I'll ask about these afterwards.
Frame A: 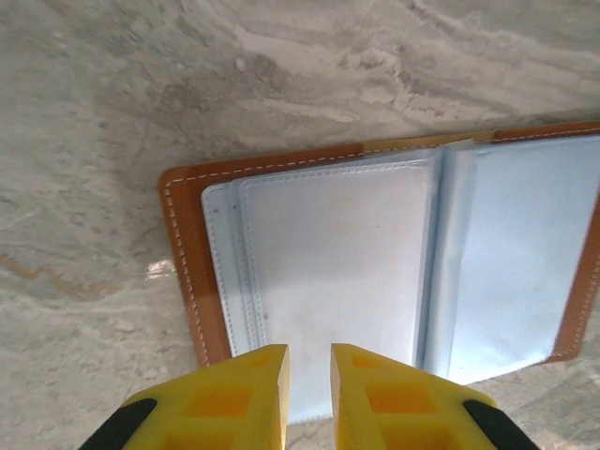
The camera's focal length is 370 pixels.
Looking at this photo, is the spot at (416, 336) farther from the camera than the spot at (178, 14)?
Yes

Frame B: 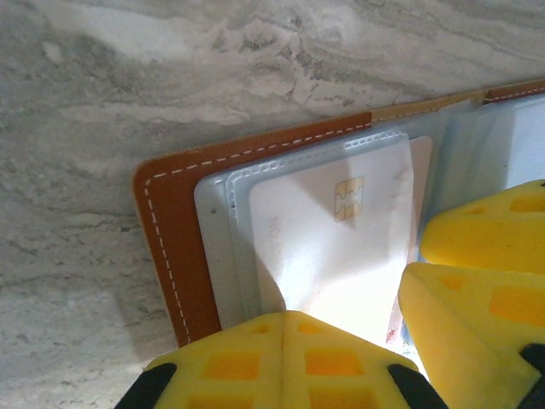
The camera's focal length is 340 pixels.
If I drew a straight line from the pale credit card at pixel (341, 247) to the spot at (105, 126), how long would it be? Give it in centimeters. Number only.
6.3

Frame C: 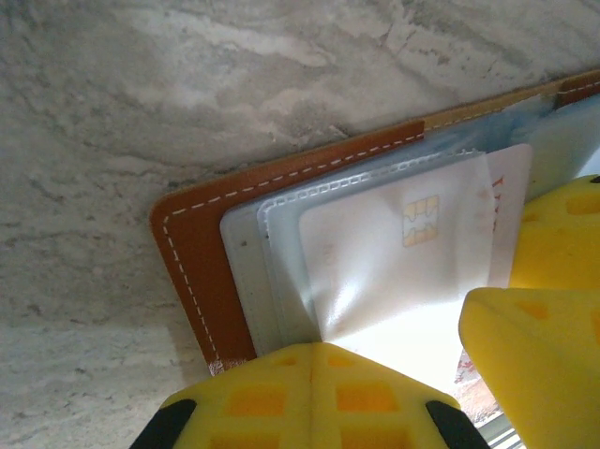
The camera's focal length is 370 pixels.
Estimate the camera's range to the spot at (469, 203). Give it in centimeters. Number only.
8.2

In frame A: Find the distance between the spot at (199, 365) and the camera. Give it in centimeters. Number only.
12.4

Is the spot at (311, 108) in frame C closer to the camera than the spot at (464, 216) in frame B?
Yes

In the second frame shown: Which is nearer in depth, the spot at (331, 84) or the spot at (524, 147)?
spot at (331, 84)

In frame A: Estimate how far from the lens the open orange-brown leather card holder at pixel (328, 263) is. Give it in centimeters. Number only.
11.4

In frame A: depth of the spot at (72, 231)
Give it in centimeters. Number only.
10.0

